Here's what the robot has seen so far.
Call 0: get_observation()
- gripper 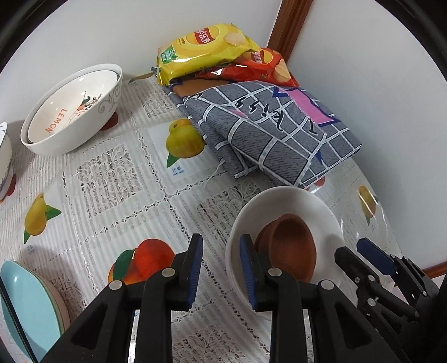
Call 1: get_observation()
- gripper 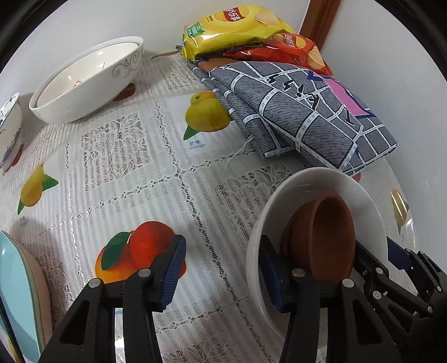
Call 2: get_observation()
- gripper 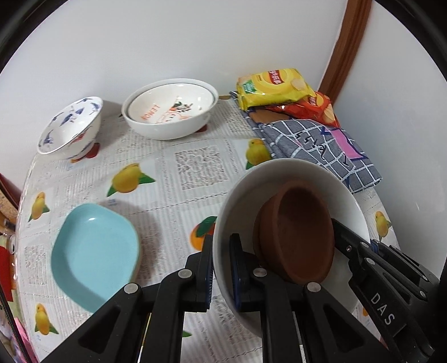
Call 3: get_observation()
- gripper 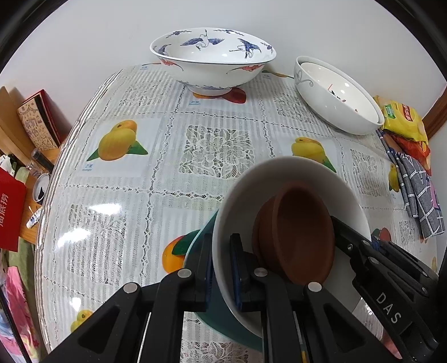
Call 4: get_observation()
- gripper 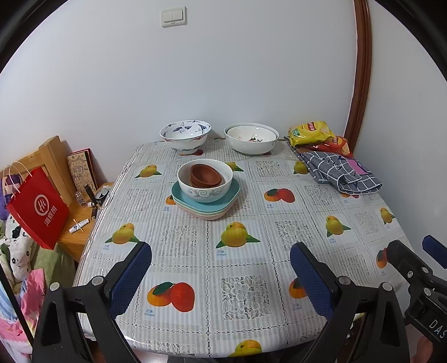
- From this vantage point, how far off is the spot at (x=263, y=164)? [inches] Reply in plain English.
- It's about 21.7 inches away.
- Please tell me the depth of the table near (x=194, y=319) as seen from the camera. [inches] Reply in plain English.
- Depth: 8.3 inches.
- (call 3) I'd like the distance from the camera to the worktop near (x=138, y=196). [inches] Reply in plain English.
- Looks like 6.5 inches.
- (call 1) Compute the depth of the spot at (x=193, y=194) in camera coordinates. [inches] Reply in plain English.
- Depth: 6.0 inches.
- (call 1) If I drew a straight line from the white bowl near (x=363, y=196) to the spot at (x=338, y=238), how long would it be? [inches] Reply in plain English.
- The distance is about 1.6 inches.
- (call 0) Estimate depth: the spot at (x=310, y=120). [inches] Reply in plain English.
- Its depth is about 10.3 inches.
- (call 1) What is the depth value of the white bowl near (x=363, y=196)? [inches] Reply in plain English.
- Around 4.3 inches.
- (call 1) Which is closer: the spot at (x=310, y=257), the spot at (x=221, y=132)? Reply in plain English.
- The spot at (x=310, y=257), I think.
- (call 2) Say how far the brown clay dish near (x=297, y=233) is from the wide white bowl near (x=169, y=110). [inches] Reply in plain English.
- That's roughly 14.7 inches.
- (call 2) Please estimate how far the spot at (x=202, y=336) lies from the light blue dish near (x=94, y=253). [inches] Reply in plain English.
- It comes to 7.5 inches.
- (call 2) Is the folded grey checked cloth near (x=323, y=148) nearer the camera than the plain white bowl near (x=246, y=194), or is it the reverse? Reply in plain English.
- The plain white bowl is in front.
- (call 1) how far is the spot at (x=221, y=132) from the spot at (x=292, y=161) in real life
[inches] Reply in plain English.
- They're about 3.2 inches apart.
